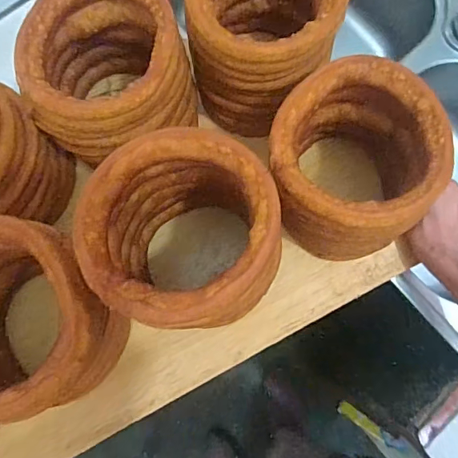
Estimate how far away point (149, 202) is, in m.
0.37
